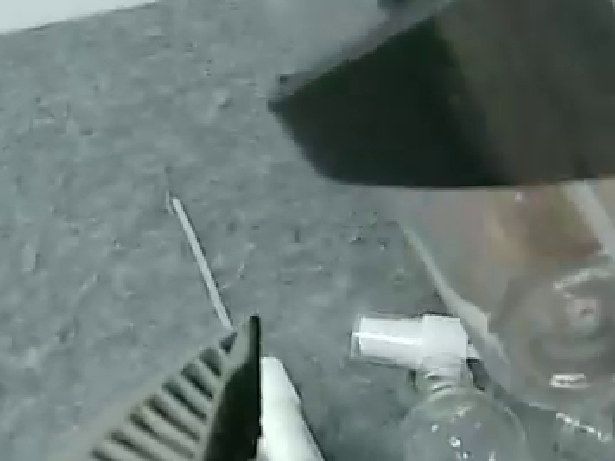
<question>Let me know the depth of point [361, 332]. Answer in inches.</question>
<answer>10.4 in</answer>
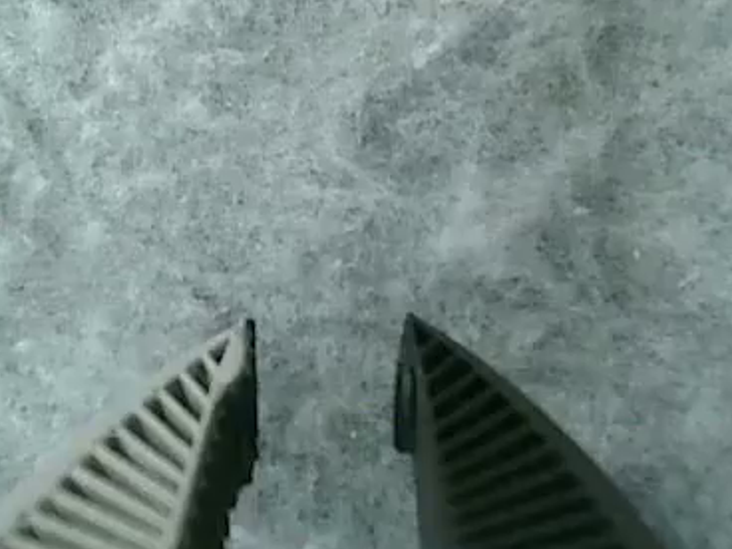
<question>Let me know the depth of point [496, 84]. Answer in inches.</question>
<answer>6.0 in</answer>
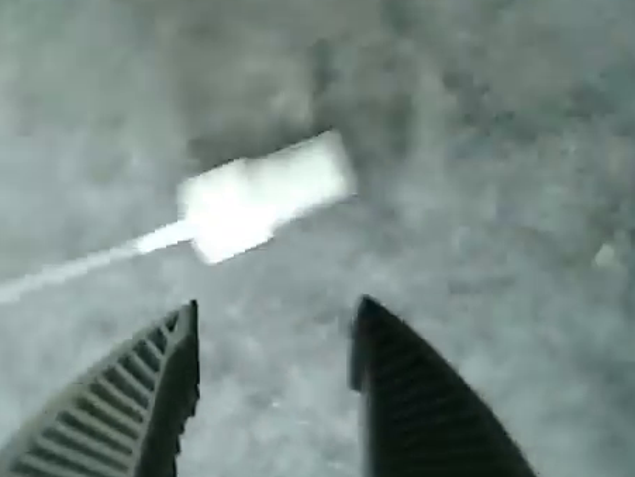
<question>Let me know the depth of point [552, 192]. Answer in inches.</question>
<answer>6.7 in</answer>
